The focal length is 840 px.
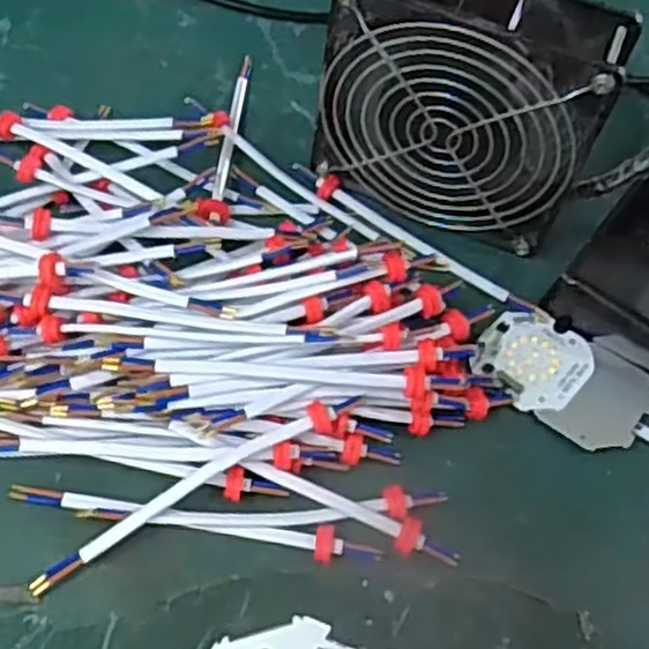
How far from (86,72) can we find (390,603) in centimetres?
31.4

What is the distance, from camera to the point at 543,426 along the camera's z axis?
36.4 cm

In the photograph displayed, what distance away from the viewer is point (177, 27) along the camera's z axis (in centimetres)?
47.3

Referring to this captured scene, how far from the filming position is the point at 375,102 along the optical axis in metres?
0.367

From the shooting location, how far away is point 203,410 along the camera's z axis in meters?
0.332

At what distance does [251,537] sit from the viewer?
325 millimetres

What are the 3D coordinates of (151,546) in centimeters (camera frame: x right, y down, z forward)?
(-6.5, 8.3, 31.9)

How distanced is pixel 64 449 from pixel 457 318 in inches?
6.77

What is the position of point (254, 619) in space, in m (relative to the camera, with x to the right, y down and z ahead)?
(-0.026, 0.108, 0.314)

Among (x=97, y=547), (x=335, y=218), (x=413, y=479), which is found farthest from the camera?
(x=335, y=218)

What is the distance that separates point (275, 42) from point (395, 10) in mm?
159

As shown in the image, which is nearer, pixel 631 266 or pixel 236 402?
pixel 236 402

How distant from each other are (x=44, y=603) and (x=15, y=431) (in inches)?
2.67

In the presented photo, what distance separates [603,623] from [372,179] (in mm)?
215

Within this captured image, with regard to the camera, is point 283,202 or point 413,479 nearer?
point 413,479

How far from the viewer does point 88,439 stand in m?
0.336

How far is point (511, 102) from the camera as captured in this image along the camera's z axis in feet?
1.111

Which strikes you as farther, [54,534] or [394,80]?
[394,80]

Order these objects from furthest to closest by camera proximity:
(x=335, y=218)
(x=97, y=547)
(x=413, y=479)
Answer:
(x=335, y=218) → (x=413, y=479) → (x=97, y=547)

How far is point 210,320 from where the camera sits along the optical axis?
34.2 cm

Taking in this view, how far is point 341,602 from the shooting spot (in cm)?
32.0

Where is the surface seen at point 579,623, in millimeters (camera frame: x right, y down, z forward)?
(96, 112, 324)

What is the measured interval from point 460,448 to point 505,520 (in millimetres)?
34
